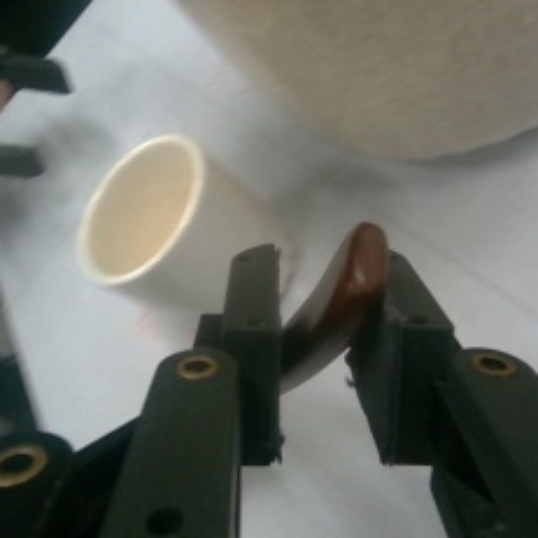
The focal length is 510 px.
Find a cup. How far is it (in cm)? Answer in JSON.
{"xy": [173, 266], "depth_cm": 17.3}
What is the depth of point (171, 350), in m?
0.246
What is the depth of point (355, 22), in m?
0.128
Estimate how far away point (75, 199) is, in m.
0.359
